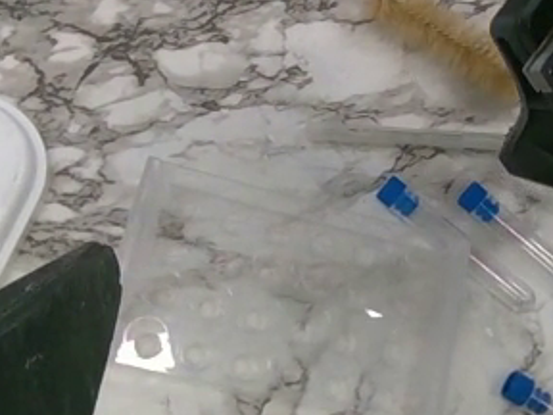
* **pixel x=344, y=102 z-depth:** 379 millimetres
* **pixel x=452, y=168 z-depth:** 376 millimetres
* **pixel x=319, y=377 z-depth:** 346 millimetres
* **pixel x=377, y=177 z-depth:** 371 millimetres
